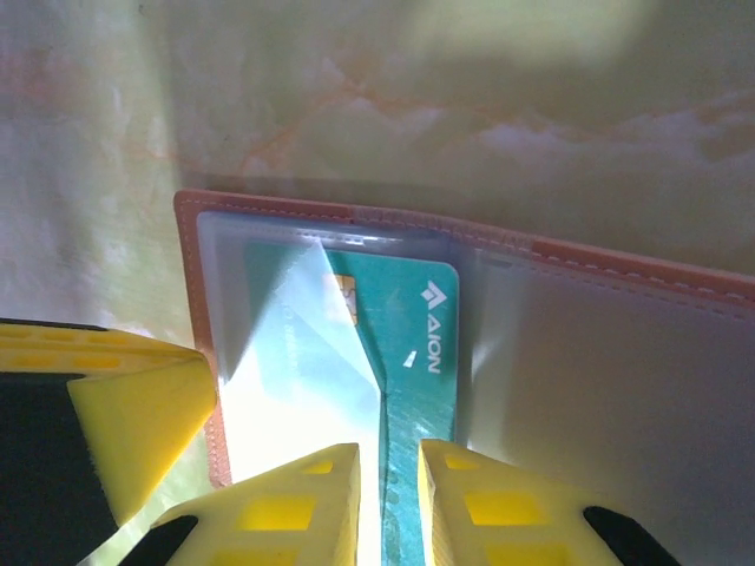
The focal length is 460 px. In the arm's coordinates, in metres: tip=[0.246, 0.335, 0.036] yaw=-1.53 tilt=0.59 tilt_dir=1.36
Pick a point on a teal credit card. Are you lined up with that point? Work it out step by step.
Teal credit card: at (419, 342)
Where the gripper would land: (421, 429)
Error right in the image ≈ 0.000 m
Error up in the image ≈ 0.022 m
Image right, in the arm's axes = (cos(yaw), sin(yaw)) = (cos(-1.53), sin(-1.53)) = (0.041, -0.999)
Image up, in the arm's axes = (-sin(yaw), cos(yaw)) = (0.999, 0.041)
Move = error right * image right + error up * image up = 0.000 * (0.041, -0.999) + 0.022 * (0.999, 0.041) = (0.022, 0.001) m
Target = tip + move = (0.246, 0.335) + (0.022, 0.001) = (0.268, 0.336) m
Distance to move = sqrt(0.022^2 + 0.001^2) = 0.022 m
Lined up (within 0.02 m)? 0.022 >= 0.02, so no
